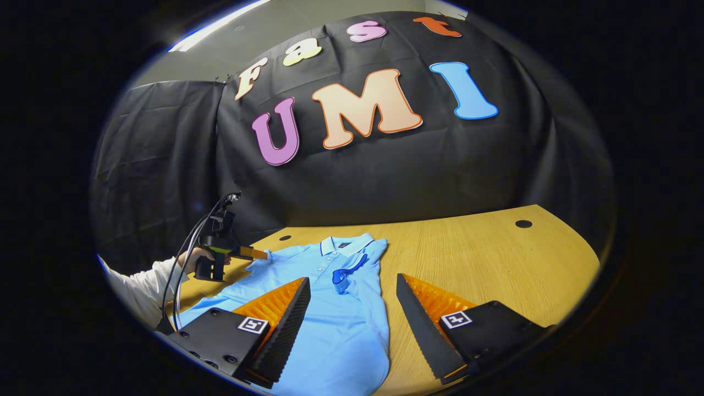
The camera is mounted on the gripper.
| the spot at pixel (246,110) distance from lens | 26.2 inches |
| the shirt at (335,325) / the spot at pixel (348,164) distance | 21.3 inches |
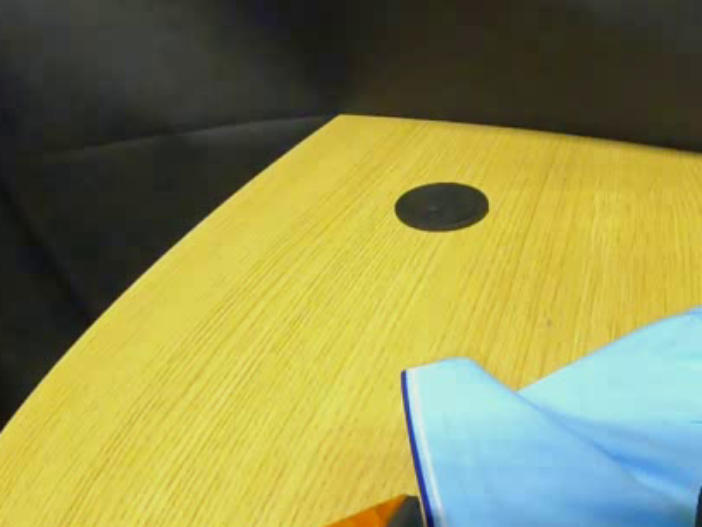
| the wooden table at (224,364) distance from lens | 8.6 inches |
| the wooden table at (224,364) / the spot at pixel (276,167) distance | 7.7 inches |
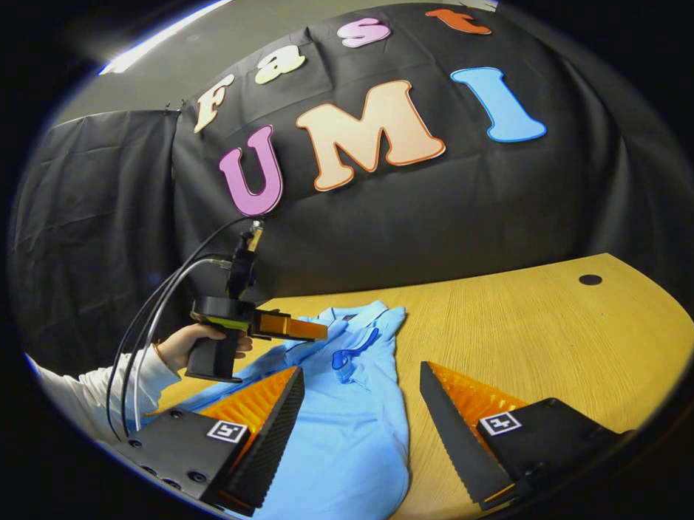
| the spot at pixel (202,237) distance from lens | 33.1 inches |
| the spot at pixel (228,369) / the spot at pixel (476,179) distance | 24.5 inches |
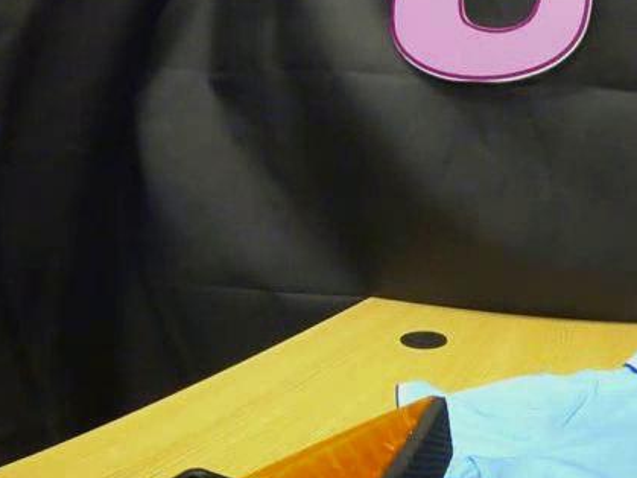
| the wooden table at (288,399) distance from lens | 15.7 inches |
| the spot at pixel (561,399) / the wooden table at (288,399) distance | 9.0 inches |
